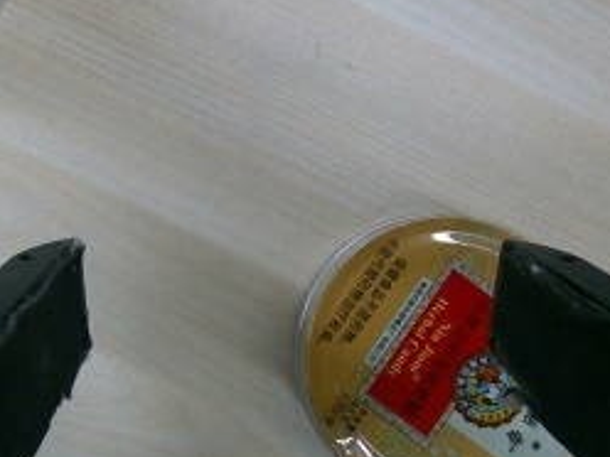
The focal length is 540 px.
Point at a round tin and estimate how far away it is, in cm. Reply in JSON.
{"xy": [421, 423], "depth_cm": 12.5}
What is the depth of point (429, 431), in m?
0.12
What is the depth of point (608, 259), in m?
0.15
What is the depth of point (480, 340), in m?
0.13
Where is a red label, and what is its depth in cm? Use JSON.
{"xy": [411, 389], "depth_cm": 12.5}
